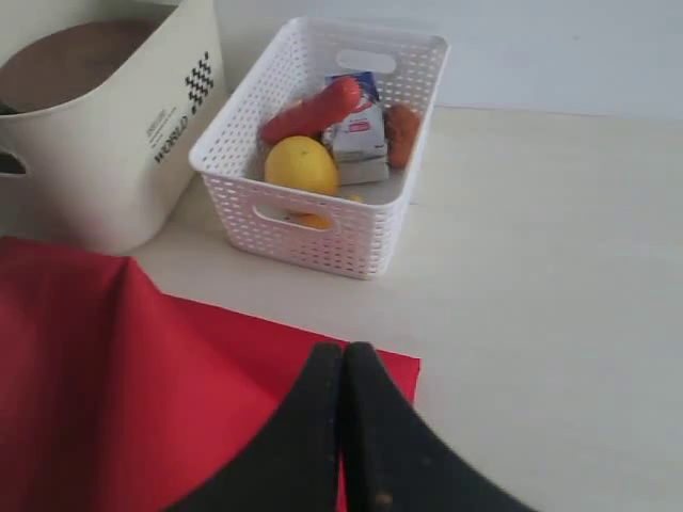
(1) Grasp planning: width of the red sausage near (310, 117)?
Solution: I'd put it at 2.8 centimetres.
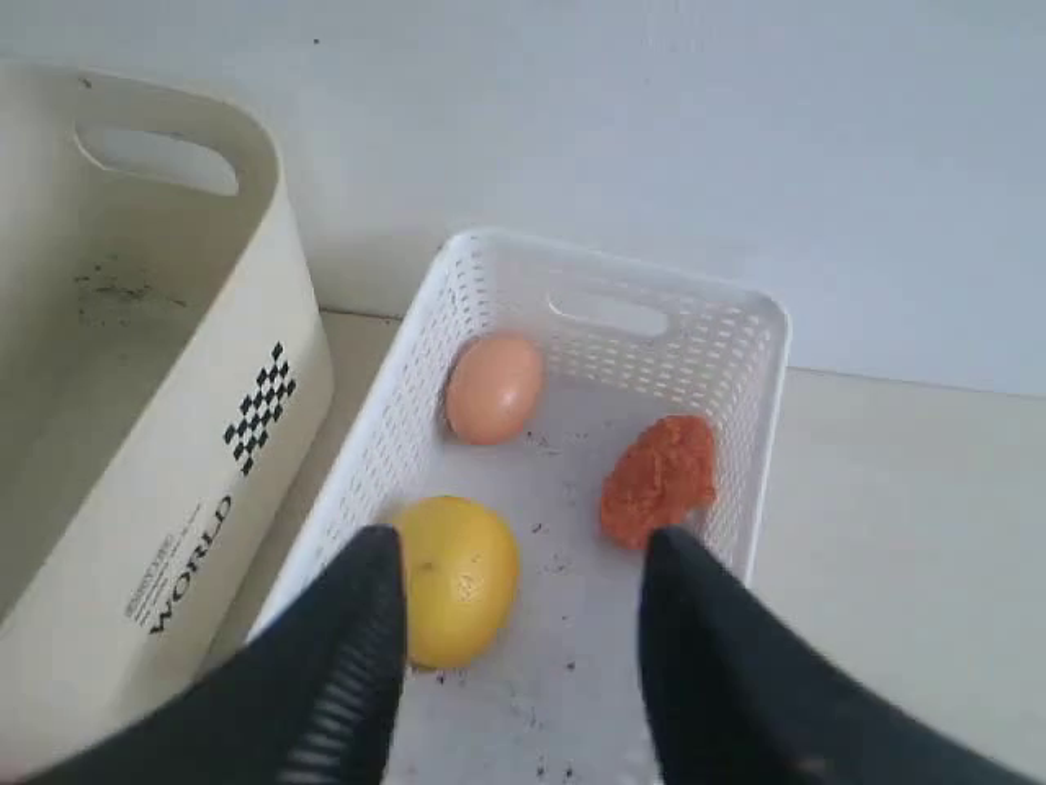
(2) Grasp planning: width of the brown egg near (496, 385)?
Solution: I'd put it at 4.4 centimetres.
